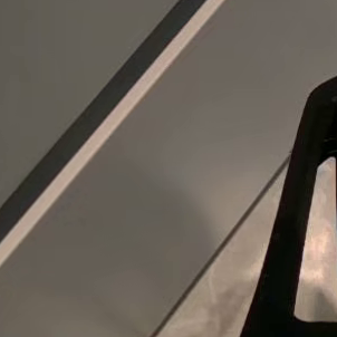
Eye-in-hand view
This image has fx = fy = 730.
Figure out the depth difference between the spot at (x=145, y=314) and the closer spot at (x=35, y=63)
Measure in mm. Just about 294mm.
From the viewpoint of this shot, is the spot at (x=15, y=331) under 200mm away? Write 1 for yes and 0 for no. 0
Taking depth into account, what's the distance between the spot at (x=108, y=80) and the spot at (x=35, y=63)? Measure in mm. I'd say 47mm.
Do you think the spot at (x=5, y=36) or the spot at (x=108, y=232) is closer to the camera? The spot at (x=5, y=36) is closer to the camera.
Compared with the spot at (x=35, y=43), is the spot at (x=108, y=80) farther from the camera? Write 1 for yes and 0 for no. 1
